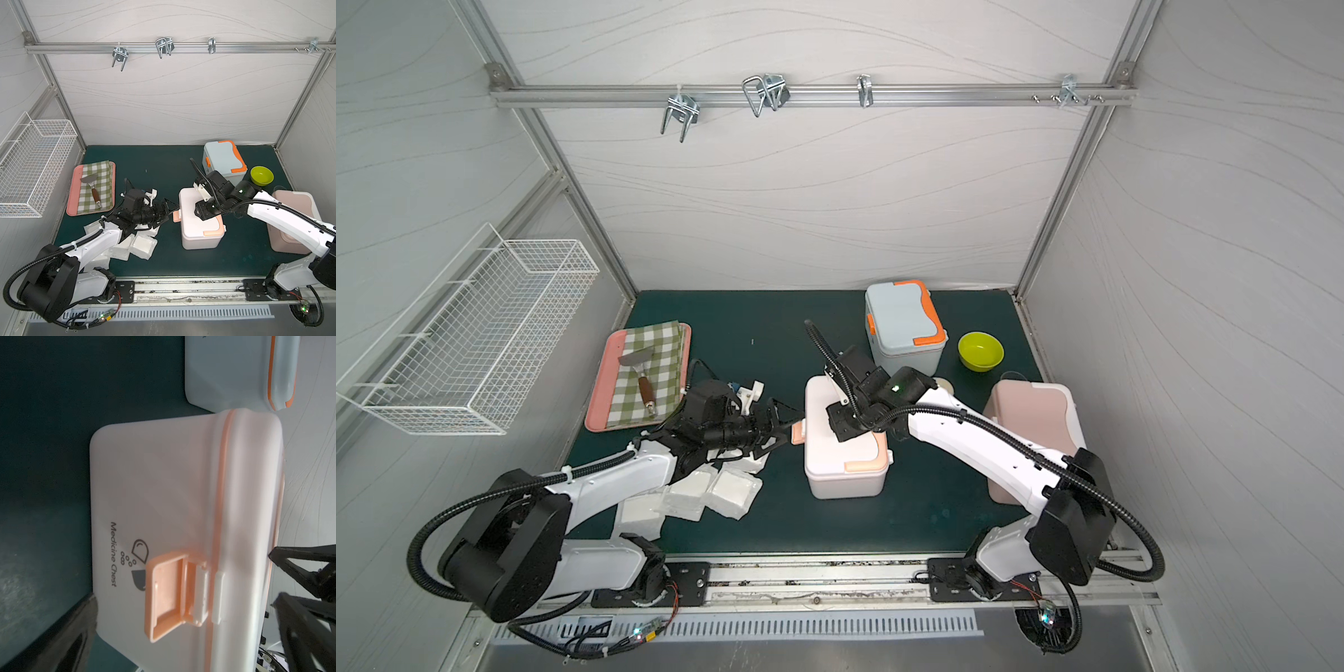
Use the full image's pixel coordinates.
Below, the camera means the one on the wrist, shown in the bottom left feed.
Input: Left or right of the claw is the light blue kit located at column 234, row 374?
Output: right
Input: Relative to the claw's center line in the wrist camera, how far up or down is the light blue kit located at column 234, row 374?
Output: up 4.5 inches
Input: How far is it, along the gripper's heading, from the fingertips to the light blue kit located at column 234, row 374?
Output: about 9.1 inches
